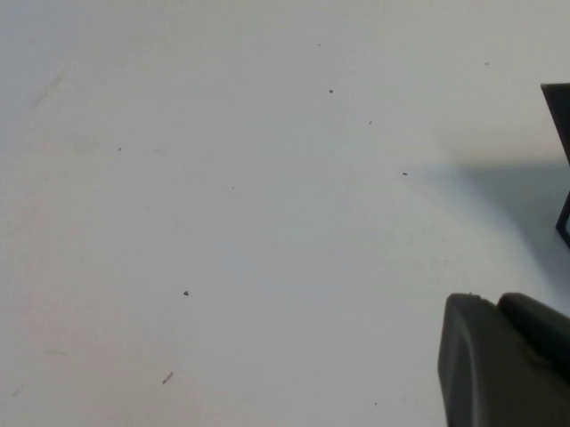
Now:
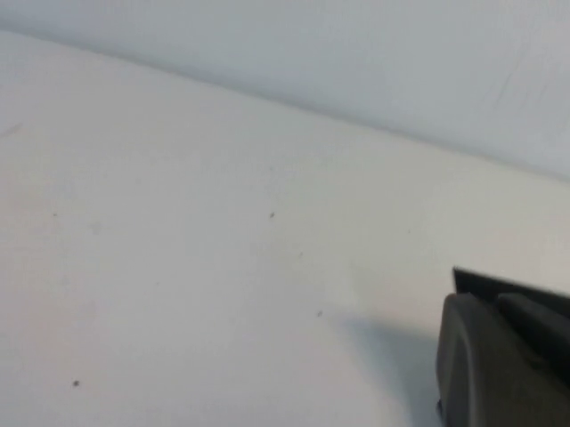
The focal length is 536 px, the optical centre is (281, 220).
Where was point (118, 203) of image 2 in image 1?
[165, 127]
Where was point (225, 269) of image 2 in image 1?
[284, 166]
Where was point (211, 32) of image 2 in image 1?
out of view
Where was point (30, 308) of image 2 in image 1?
[109, 246]
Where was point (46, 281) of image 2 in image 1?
[117, 218]
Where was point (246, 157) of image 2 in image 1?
[281, 44]
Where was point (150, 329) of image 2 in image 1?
[223, 241]
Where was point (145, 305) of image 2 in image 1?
[213, 219]
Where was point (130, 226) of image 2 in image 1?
[181, 147]
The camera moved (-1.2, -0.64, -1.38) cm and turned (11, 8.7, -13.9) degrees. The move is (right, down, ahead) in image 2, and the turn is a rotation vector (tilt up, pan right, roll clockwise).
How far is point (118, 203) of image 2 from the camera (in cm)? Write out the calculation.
Match in image 1: (165, 127)
Lens distortion: small
With the camera's turn undone = (165, 127) rotated by (-11, -8.7, 13.9) degrees = (94, 193)
Shift in x = 94 - 118 = -24 px
Pixels from centre = 94 - 281 = -187 px
Depth = (focal length * move right - pixels from centre * move ahead) / shift = (536 * (-1.2) - (-187) * (-1.38)) / (-24) = (-643.2 - 258.06) / (-24) = -901.26 / (-24) = 37.6 cm
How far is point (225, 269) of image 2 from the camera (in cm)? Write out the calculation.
Match in image 1: (284, 166)
Lens distortion: small
With the camera's turn undone = (284, 166) rotated by (-11, -8.7, 13.9) degrees = (203, 261)
Shift in x = 203 - 225 = -22 px
Pixels from centre = 203 - 281 = -78 px
Depth = (focal length * move right - pixels from centre * move ahead) / shift = (536 * (-1.2) - (-78) * (-1.38)) / (-22) = (-643.2 - 107.64) / (-22) = -750.84 / (-22) = 34.1 cm
